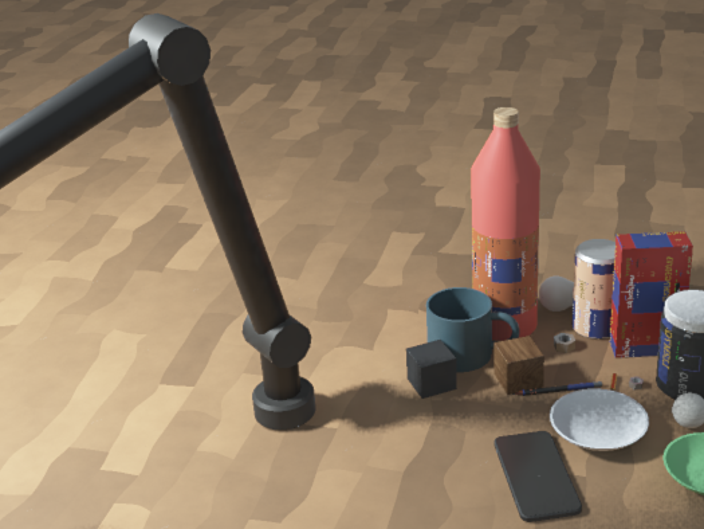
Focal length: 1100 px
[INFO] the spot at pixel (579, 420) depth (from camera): 1.30 m.
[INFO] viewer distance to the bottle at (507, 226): 1.38 m.
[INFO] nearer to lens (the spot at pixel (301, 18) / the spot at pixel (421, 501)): The spot at pixel (421, 501).
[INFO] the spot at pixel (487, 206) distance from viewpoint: 1.38 m.
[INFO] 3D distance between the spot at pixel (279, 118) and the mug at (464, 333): 0.96 m.
